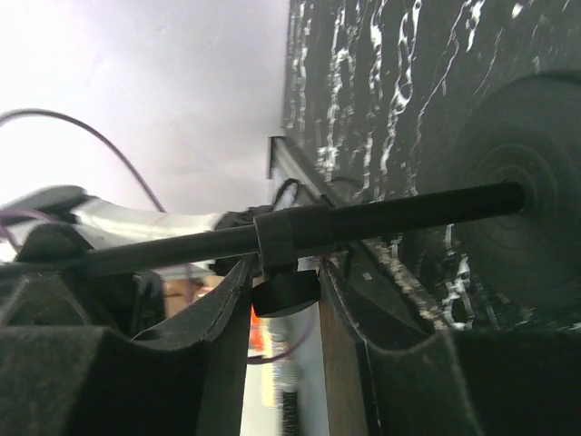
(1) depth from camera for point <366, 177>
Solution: Roughly 370 mm.
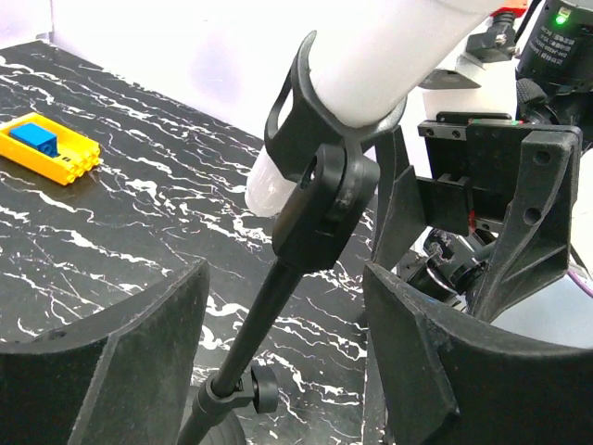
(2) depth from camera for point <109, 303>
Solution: Roughly 364 mm.
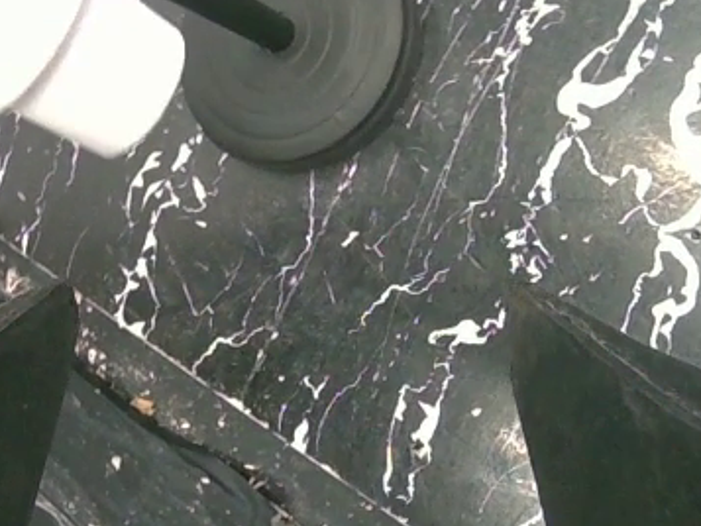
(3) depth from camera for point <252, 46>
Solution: Roughly 338 mm.
